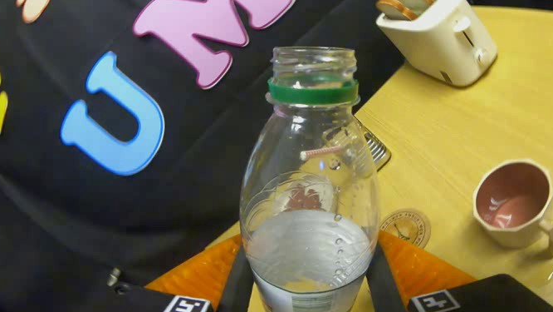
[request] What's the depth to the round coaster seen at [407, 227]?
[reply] Somewhere near 0.339 meters.
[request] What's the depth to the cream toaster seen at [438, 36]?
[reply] Somewhere near 0.325 meters.
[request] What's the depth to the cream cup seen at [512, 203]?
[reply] Somewhere near 0.206 meters.
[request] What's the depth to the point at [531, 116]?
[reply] Somewhere near 0.255 meters.
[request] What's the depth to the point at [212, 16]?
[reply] Somewhere near 0.575 meters.
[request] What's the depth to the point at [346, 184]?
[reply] Somewhere near 0.091 meters.
